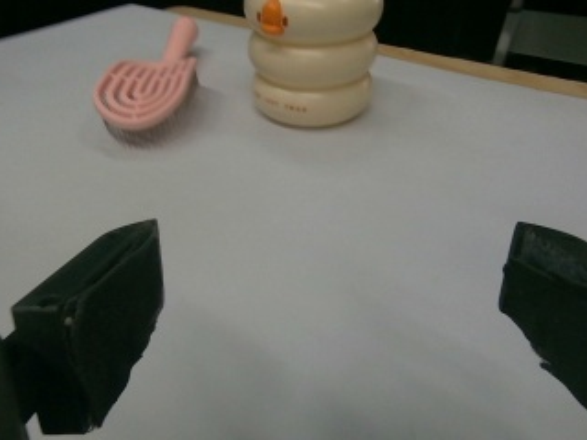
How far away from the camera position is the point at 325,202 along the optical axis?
25.0cm

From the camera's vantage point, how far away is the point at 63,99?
372 millimetres

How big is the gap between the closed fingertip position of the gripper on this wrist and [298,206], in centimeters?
13.7

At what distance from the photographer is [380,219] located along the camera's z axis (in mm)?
239

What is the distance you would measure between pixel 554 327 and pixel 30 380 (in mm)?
89

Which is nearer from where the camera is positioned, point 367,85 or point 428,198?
point 428,198

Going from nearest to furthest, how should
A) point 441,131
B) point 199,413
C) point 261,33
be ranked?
point 199,413, point 261,33, point 441,131

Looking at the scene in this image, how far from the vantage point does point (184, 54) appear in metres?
0.402

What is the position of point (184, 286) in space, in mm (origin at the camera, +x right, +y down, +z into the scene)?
(-55, 34, 202)

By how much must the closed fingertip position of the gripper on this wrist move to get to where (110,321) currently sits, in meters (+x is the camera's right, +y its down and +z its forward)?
(-0.039, 0.011, -0.046)

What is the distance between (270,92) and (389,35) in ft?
6.174

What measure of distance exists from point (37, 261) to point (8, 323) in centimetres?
4.0

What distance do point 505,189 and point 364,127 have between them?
11.6cm

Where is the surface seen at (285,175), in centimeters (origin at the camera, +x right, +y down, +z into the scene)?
(-0.6, -3.1, 27.4)

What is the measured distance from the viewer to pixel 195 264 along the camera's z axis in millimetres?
213

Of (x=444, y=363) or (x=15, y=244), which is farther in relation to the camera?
(x=15, y=244)

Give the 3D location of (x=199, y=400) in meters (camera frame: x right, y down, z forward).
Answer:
(-0.038, 0.072, 0.159)

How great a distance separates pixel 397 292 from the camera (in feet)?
0.647

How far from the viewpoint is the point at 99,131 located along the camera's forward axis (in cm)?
32.5

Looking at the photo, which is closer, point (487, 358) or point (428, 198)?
point (487, 358)

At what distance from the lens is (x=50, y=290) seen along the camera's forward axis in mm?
61

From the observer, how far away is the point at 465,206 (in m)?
0.246

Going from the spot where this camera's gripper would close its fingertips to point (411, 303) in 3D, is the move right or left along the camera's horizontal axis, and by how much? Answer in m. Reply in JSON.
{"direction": "right", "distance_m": 0.049}

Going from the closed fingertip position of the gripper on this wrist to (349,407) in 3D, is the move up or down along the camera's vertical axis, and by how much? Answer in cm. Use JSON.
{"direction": "down", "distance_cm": 6.7}

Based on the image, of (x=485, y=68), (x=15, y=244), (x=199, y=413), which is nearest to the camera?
(x=199, y=413)

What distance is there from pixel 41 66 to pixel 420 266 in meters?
0.458

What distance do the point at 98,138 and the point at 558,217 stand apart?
330 millimetres
